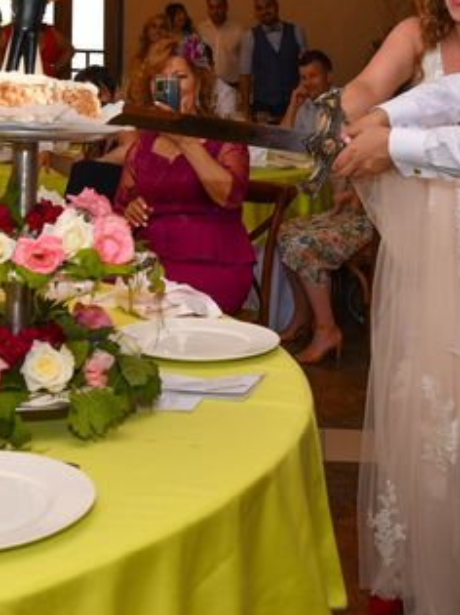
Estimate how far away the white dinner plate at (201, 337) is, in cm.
210.2
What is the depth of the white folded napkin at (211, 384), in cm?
184.8
